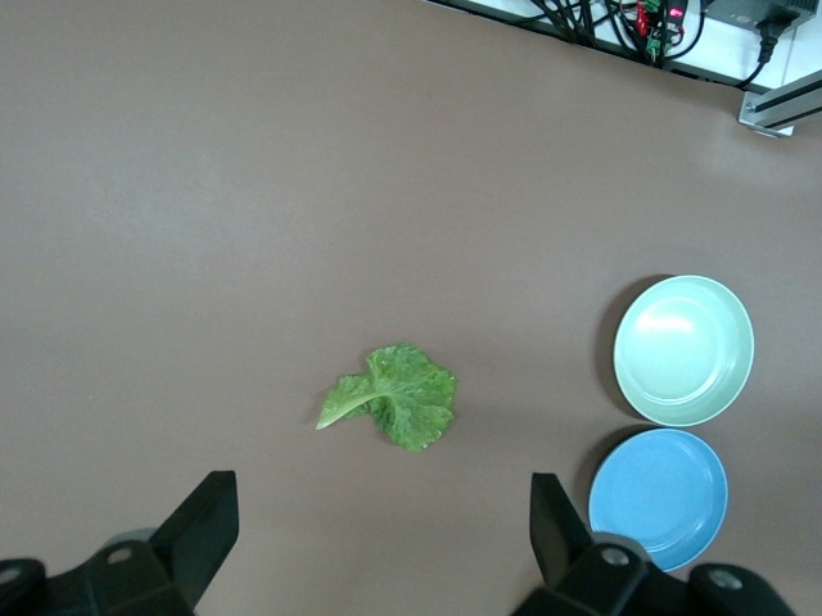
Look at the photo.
Is the lettuce less than 20 cm from where the fingers end? no
